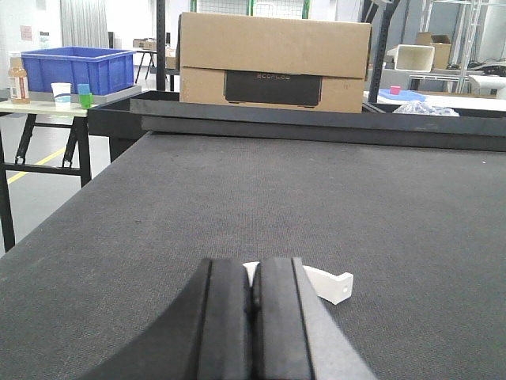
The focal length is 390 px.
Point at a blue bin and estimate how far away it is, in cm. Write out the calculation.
Position in the image: (77, 66)
Opposite edges: (24, 67), (133, 73)
Size in the image = √((133 - 24)² + (73 - 67)²) = 109 px
Actual size ≈ 42.6 cm
Depth = focal length · actual size / size in the image = 390 · 42.6 / 109 = 152.4 cm
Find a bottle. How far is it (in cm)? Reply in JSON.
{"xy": [17, 79], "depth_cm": 133.2}
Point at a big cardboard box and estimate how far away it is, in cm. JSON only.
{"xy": [273, 64], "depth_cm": 93.7}
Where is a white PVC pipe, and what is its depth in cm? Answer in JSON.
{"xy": [328, 283], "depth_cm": 37.1}
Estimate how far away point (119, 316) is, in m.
0.344
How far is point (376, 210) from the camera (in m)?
0.587
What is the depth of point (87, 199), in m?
0.584
